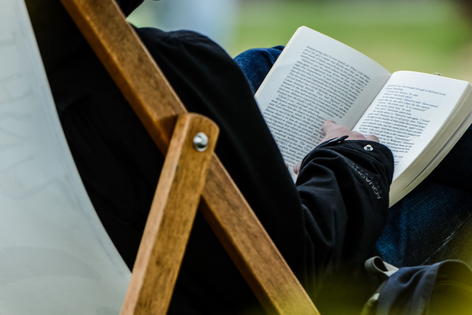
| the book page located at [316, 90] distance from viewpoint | 849 millimetres. |
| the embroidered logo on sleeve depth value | 659 millimetres. |
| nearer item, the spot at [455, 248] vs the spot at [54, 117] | The spot at [54, 117]. |
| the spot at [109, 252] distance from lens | 562 millimetres. |
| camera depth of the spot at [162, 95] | 516 millimetres. |
